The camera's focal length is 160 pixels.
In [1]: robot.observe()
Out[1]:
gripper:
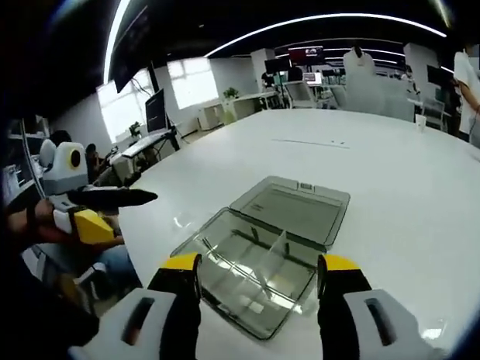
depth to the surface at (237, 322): 5.4 in
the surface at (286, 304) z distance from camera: 5.6 in
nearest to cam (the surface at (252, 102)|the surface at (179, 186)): the surface at (179, 186)
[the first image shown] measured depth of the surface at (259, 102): 173.1 in
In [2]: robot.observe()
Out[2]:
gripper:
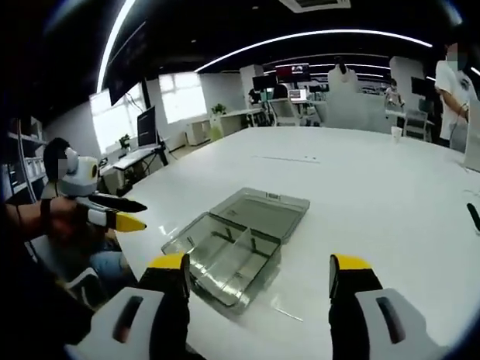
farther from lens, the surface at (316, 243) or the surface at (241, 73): the surface at (241, 73)
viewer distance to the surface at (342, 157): 19.7 in
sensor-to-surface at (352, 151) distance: 21.2 in
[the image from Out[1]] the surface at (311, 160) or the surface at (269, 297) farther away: the surface at (311, 160)
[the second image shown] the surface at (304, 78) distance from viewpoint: 94.2 in
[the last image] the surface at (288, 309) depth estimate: 6.0 in
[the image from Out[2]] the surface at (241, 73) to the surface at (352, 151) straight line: 256.6 in
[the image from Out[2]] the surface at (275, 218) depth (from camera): 11.6 in
